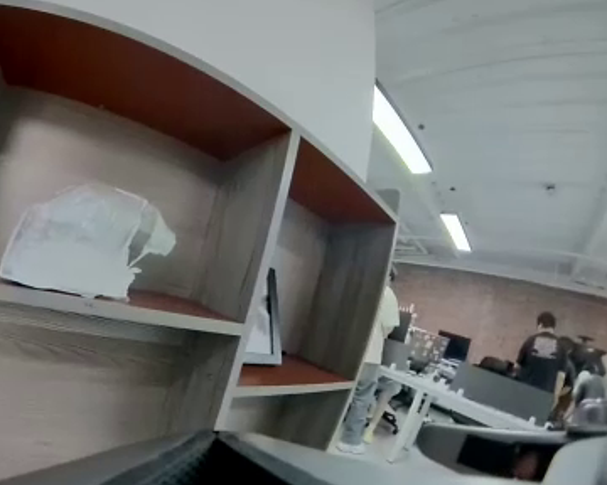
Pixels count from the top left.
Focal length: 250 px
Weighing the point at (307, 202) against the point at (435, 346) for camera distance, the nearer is the point at (307, 202).
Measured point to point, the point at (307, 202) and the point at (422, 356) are 2.48 m apart.
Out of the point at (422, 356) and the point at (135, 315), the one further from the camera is the point at (422, 356).
